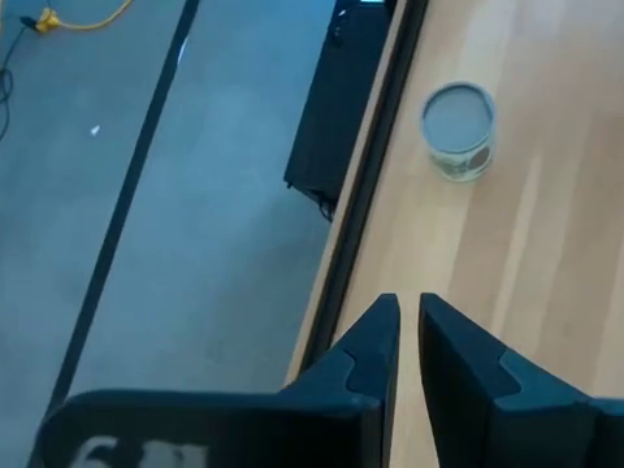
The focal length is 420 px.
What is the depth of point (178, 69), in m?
1.744
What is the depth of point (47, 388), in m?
1.600
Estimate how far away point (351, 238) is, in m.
0.439
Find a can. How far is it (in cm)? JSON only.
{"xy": [458, 111], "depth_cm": 36.3}
